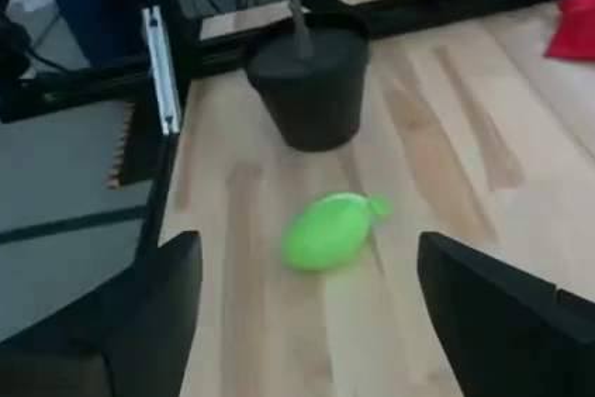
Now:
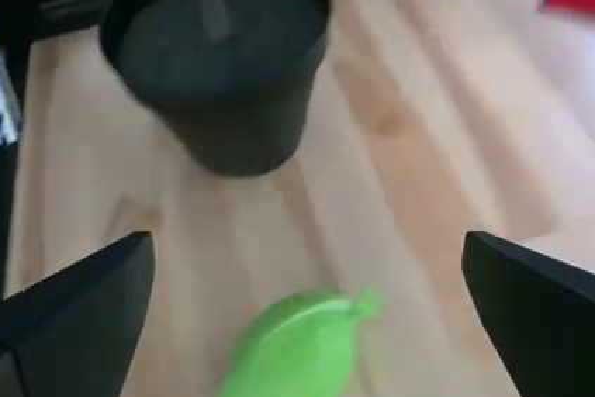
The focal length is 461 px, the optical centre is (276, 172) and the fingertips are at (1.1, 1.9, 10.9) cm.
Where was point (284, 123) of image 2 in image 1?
[342, 112]
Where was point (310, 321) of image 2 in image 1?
[341, 201]
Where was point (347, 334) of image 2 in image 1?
[364, 216]
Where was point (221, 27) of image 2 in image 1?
[306, 51]
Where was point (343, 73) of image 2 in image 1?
[391, 97]
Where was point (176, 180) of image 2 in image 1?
[272, 154]
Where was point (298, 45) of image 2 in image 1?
[350, 57]
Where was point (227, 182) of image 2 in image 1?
[305, 154]
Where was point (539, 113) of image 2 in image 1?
[527, 118]
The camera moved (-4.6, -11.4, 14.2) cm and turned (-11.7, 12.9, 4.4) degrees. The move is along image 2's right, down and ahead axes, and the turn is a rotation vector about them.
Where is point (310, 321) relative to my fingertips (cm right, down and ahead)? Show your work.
Match in image 1: (341, 201)
Lens distortion: small
Without the rotation = (341, 201) rotated by (11.7, -12.9, -4.4) degrees = (235, 105)
Shift in y = 105 - 321 = -216 px
Pixels from centre = 105 - 172 = -67 px
Depth = (focal length * move down - pixels from centre * move ahead) / shift = (461 * (-11.4) - (-67) * 14.2) / (-216) = (-5255.4 - (-951.4)) / (-216) = -4304 / (-216) = 19.9 cm
Right of the camera = (x - centre x) * depth / focal length = (310 - 276) * 19.9 / 461 = 1.5 cm
Down from the camera = (y - centre y) * depth / focal length = (321 - 172) * 19.9 / 461 = 6.4 cm
Offset = (right, down, depth) - fingertips = (1.5, 6.4, 19.9) - (1.1, 1.9, 10.9) = (0.4, 4.5, 9.0) cm
Between the fingers? no
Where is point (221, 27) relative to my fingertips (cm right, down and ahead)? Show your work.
Match in image 1: (306, 51)
Lens distortion: small
Without the rotation = (306, 51) rotated by (11.7, -12.9, -4.4) degrees = (185, -58)
Shift in y = -58 - 27 = -85 px
Pixels from centre = -58 - 172 = -230 px
Depth = (focal length * move down - pixels from centre * move ahead) / shift = (461 * (-11.4) - (-230) * 14.2) / (-85) = (-5255.4 - (-3266)) / (-85) = -1989.4 / (-85) = 23.4 cm
Right of the camera = (x - centre x) * depth / focal length = (221 - 276) * 23.4 / 461 = -2.8 cm
Down from the camera = (y - centre y) * depth / focal length = (27 - 172) * 23.4 / 461 = -7.4 cm
Offset = (right, down, depth) - fingertips = (-2.8, -7.4, 23.4) - (1.1, 1.9, 10.9) = (-3.9, -9.3, 12.5) cm
Between the fingers? no
